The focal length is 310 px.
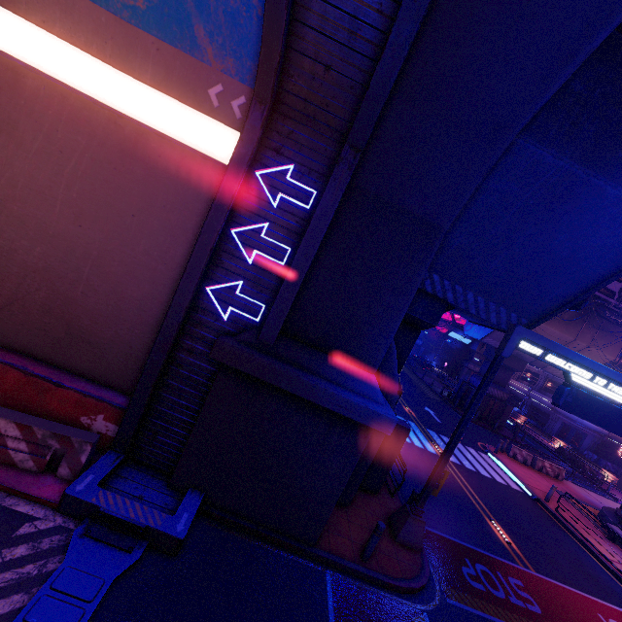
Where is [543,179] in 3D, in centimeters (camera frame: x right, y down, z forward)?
(539, -305, 720)

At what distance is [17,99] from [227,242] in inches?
217

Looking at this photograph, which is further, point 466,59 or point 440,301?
point 440,301

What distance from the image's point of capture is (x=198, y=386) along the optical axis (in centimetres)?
753

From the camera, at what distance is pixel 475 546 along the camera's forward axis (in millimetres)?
11078

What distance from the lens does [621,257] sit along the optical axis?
7949 millimetres

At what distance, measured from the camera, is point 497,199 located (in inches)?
308

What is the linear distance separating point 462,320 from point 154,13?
38577mm

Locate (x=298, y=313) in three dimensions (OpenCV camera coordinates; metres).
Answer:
(-0.29, 0.06, 7.43)

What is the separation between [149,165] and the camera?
736cm

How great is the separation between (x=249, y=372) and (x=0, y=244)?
6.62 meters

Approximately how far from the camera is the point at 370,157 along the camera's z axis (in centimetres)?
678

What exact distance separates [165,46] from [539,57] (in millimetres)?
7024

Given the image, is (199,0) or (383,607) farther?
(383,607)

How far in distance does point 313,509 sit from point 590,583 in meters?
13.1

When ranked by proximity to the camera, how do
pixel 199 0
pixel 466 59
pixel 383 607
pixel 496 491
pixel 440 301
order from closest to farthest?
pixel 466 59 < pixel 199 0 < pixel 383 607 < pixel 440 301 < pixel 496 491

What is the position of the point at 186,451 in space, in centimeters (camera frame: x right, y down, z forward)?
(-295, 332, 734)

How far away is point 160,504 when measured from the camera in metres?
6.95

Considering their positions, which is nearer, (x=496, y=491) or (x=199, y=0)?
(x=199, y=0)

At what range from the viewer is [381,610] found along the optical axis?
7109 mm

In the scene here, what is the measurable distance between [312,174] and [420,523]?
1023cm

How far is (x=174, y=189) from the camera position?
7473mm

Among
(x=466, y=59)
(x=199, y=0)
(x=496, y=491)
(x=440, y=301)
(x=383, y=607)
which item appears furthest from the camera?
(x=496, y=491)
